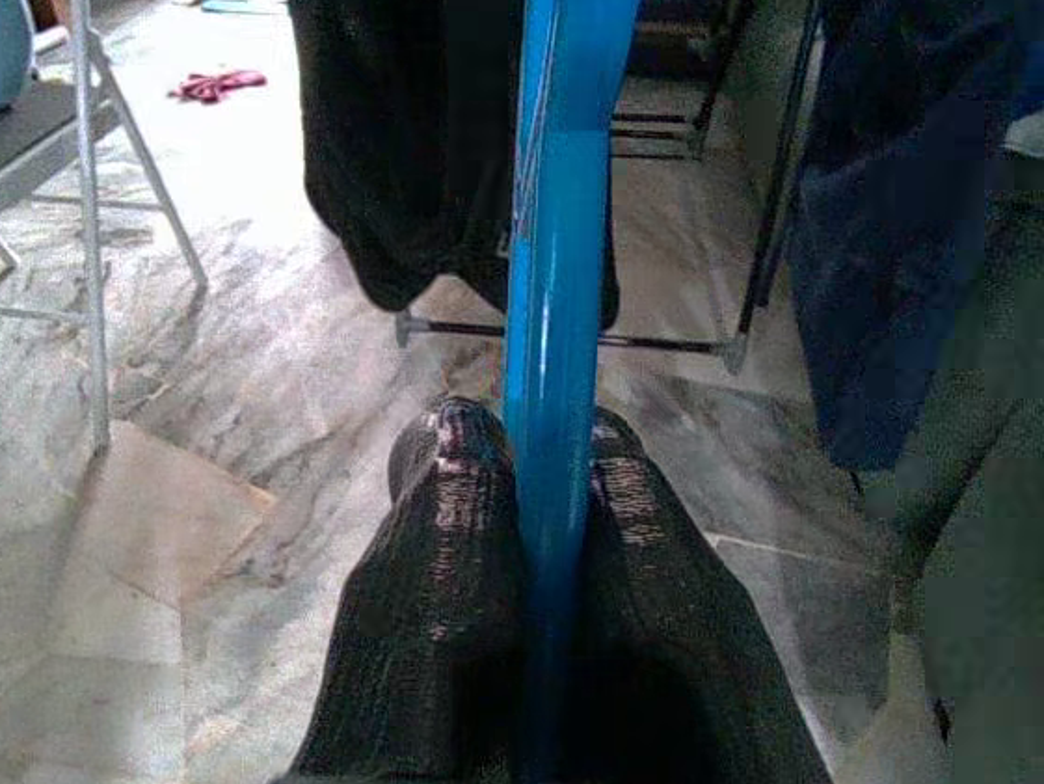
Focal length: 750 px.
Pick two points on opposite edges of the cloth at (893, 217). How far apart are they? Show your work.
Real span ≈ 14.3 cm
Opposite edges: (796, 203), (984, 231)
Span in the image = √((984 - 796)² + (231 - 203)²) = 190 px
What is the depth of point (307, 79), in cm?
63.5
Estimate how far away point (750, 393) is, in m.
1.105
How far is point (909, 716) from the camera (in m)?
0.793
